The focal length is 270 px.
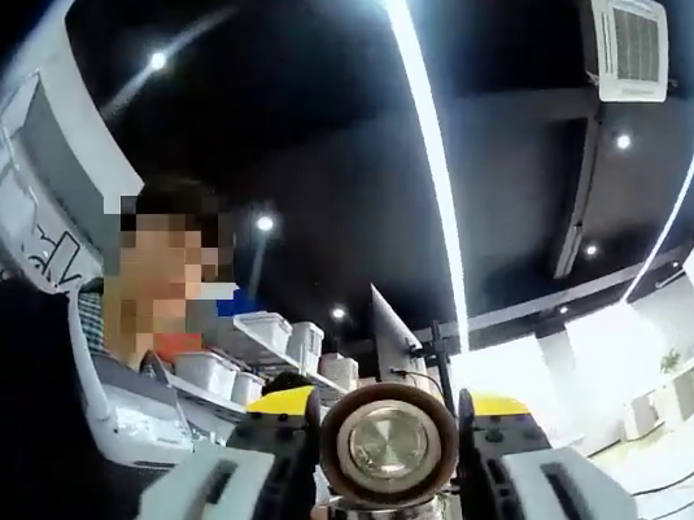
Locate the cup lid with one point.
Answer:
(388, 442)

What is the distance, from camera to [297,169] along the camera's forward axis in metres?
2.22

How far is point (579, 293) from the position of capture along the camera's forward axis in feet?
10.41

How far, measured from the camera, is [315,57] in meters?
1.52

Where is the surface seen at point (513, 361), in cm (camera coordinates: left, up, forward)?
(-270.2, -169.4, 370.2)

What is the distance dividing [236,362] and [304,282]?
1358 millimetres

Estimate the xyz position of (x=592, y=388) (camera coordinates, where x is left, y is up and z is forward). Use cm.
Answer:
(-377.1, -205.7, 263.1)

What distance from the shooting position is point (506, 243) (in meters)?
2.77

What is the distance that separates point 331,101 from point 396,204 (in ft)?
3.62

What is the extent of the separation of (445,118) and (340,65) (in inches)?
35.34

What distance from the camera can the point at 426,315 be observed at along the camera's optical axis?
12.233 ft

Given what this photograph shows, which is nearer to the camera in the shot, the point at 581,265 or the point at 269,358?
the point at 269,358

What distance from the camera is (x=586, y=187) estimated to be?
78.85 inches

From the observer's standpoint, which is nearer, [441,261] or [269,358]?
[269,358]

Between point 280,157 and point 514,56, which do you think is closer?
point 514,56

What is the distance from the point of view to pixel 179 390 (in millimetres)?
1218

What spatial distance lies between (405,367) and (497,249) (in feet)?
8.54

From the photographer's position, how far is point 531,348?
3677 mm
